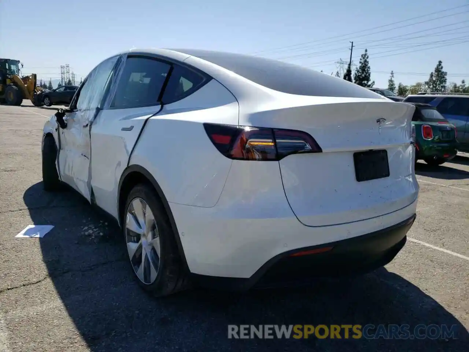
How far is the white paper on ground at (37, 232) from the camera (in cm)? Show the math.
Opposite edges: (15, 237), (53, 226)
Physical span ≈ 38.7 cm
Apparent span = sqrt((53 - 15)^2 + (237 - 226)^2) = 40 px
Focal length ≈ 400 px
Distance from the camera = focal length * physical span / apparent span = 400 * 38.7 / 40 = 387.0 cm
